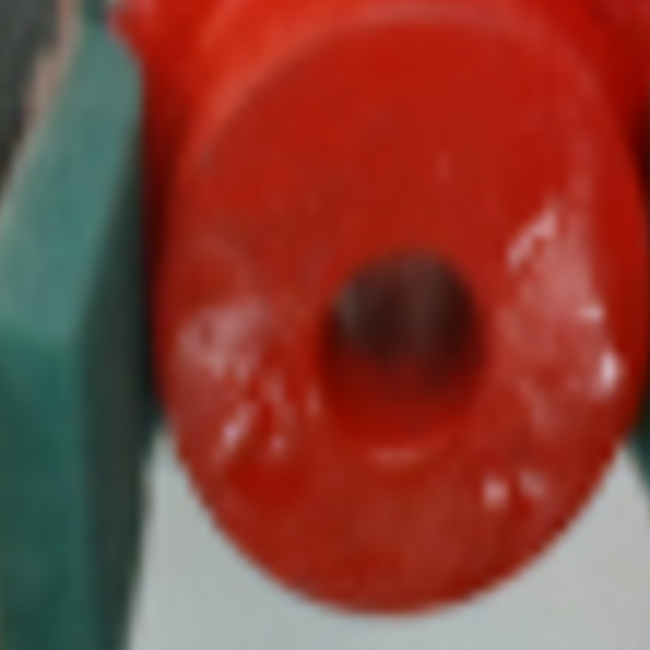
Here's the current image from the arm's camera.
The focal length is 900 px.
[request] Give me the range from the camera to the point at (230, 608). Answer in centimeters. Answer in a sentence.
[reply] I'd estimate 29.0 cm.
[request] Give me the range from the camera to the point at (265, 620). Answer in centimeters. Answer in a sentence.
[reply] I'd estimate 29.3 cm.
[request] Give me the range from the camera to the point at (596, 537). Answer in centimeters. Answer in a sentence.
[reply] I'd estimate 30.2 cm.
[request] Give me the range from the camera to the point at (372, 183). Answer in centimeters. Answer in a sentence.
[reply] I'd estimate 8.6 cm.
[request] Give me the range from the camera to the point at (431, 100). Answer in centimeters. Answer in a sentence.
[reply] I'd estimate 8.5 cm.
[request] Give me the range from the camera to the point at (360, 100). Answer in centimeters. Answer in a sentence.
[reply] I'd estimate 8.5 cm.
[request] How far is the point at (644, 644) from me, looking through this camera? Answer in centimeters. Tell me briefly.
[reply] About 31.3 cm.
[request] Tell me how far it is between the point at (644, 644) and the point at (360, 100). Answer in centimeters. Answer in a sentence.
[reply] It's about 29.3 cm.
